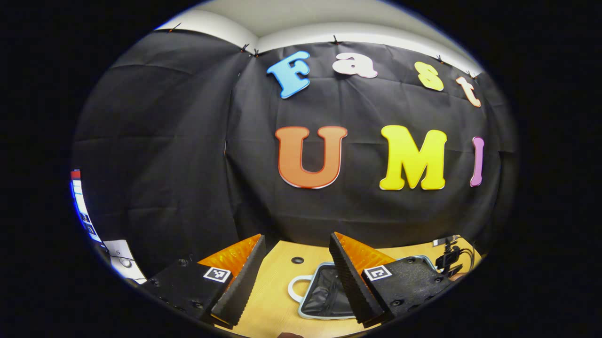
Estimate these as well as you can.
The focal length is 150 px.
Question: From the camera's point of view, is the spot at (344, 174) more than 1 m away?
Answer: no

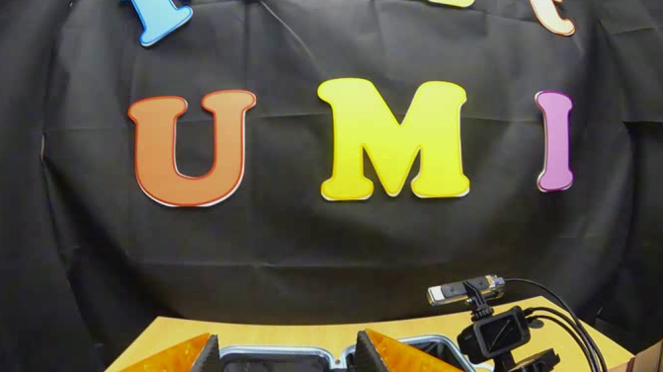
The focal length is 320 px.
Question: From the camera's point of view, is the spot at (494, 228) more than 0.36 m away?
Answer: yes

